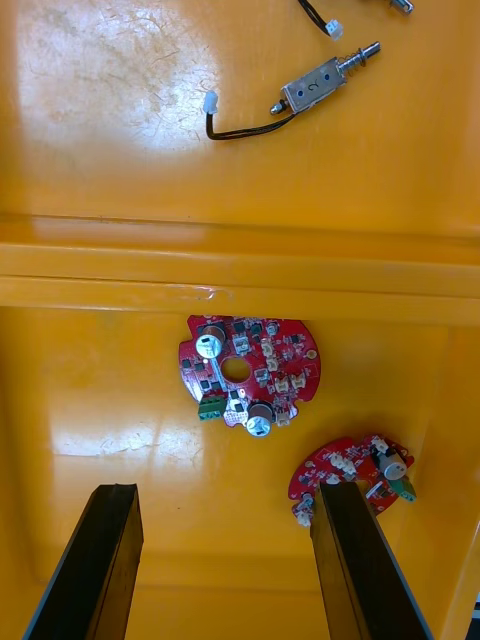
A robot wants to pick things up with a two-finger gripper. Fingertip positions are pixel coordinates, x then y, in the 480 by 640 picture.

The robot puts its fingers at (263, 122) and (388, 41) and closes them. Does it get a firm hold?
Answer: Yes

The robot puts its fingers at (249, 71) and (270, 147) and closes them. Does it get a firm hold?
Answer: No

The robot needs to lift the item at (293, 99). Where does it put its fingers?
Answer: [[306, 49], [337, 117]]

